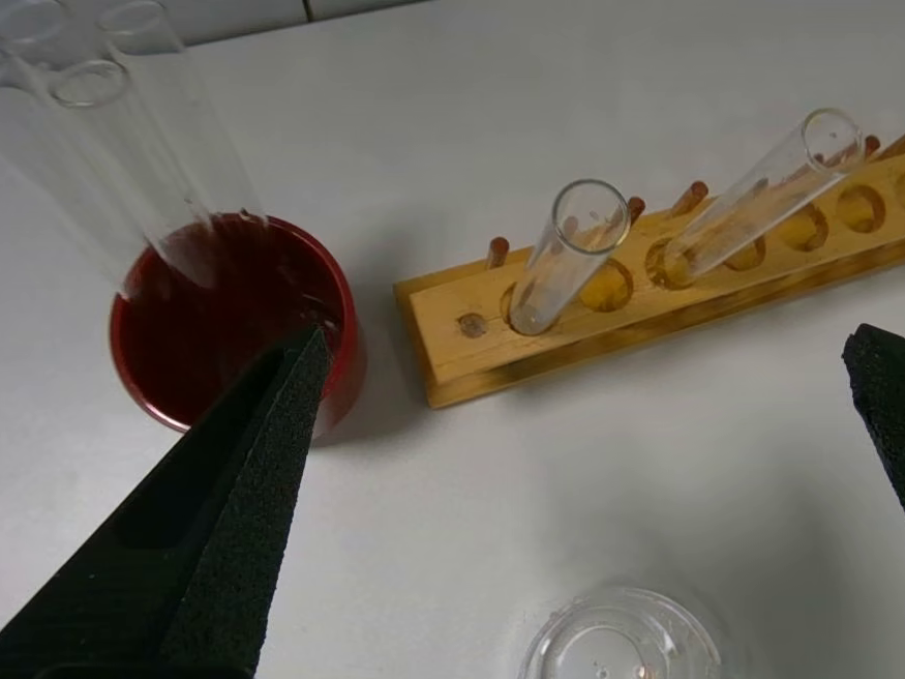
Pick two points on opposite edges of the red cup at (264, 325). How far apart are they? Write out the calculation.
Real size: about 8.4 cm
Opposite edges: (109, 319), (359, 329)
Size in the image = sqrt((359 - 109)^2 + (329 - 319)^2) = 250 px
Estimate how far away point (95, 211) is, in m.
0.188
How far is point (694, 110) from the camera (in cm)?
38.1
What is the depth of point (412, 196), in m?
0.350
